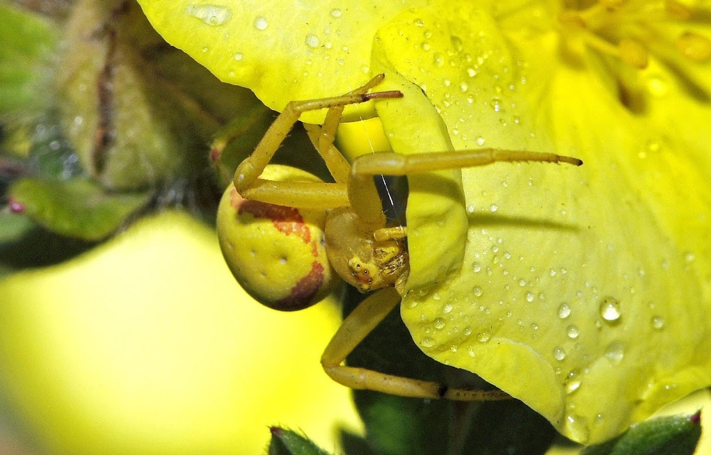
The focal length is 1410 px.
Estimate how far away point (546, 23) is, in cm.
6.7
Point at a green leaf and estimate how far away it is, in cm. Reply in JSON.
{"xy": [75, 207], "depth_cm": 6.9}
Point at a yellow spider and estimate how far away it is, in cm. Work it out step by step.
Pixel: (351, 228)
Opposite edges: (308, 100), (411, 396)
Size in the image = sqrt((411 - 308)^2 + (396 - 100)^2) = 313 px
Physical size: about 1.4 cm
Distance = focal length * physical size / size in the image = 1410 * 1.4 / 313 = 6.3 cm
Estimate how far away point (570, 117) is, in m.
0.066
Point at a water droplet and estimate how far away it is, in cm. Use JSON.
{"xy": [210, 13], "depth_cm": 5.8}
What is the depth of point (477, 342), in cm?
5.8
